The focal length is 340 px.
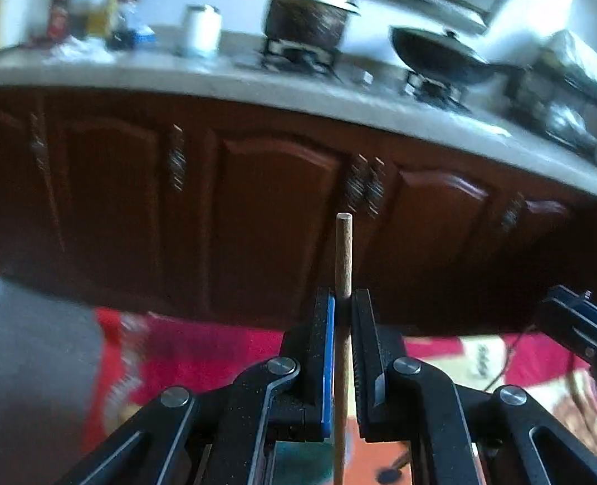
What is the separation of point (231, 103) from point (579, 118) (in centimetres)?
125.6

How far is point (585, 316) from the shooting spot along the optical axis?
0.454 ft

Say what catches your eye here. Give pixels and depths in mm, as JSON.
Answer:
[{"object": "thin wooden chopstick", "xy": [342, 255], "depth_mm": 113}]

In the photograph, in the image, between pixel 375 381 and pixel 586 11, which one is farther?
pixel 586 11

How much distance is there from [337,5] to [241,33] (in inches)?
18.87

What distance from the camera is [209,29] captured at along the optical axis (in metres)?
0.680

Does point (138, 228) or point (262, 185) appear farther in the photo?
point (138, 228)

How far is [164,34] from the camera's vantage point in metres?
0.937

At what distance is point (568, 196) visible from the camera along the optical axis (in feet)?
2.504

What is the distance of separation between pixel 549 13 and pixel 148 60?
141.6cm

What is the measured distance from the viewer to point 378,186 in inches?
29.35

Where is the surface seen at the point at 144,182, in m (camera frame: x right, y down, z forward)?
(-0.359, -0.131, 0.732)

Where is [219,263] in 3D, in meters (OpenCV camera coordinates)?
(-0.206, 0.056, 0.879)

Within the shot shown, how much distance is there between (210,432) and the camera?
0.071 meters

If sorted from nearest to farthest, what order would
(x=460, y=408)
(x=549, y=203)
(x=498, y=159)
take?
(x=460, y=408), (x=498, y=159), (x=549, y=203)

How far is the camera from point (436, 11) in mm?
933

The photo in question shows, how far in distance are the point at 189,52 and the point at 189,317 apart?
2.435 ft

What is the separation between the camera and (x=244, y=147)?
68.9 cm
